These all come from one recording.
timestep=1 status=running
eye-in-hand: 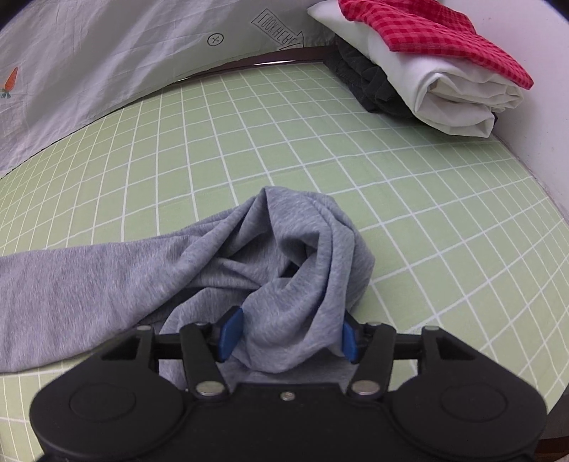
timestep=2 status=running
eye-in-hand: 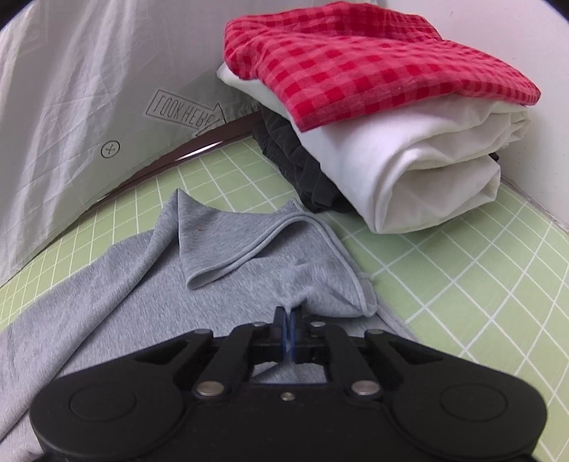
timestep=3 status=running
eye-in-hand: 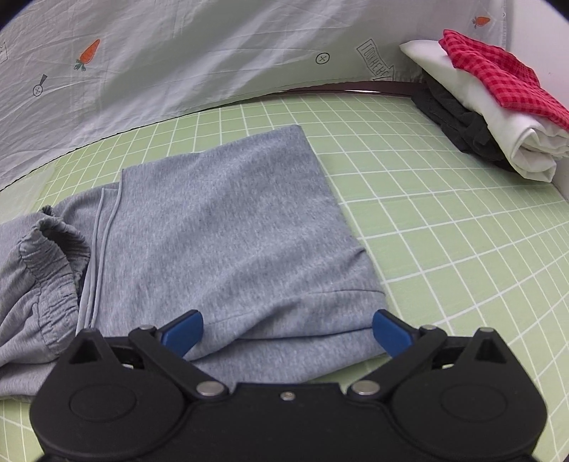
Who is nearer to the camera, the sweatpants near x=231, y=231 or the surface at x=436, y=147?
The sweatpants near x=231, y=231.
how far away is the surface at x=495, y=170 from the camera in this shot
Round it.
Somewhere near 33cm.
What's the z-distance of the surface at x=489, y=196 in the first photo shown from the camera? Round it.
Around 26cm.
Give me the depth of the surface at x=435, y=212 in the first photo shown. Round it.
Close to 24cm.
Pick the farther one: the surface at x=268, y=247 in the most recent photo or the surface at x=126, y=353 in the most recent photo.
The surface at x=268, y=247 in the most recent photo.
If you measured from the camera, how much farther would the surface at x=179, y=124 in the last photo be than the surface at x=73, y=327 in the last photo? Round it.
Around 25cm, I think.
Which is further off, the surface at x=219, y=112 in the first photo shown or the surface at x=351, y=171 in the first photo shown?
The surface at x=219, y=112 in the first photo shown is the more distant one.
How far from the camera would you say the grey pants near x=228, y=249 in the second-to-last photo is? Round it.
The depth is 22cm.
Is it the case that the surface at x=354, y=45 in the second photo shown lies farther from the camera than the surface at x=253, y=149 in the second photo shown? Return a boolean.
False
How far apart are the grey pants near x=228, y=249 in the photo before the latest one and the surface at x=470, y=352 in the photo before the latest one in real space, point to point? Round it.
Straight line: 21cm.
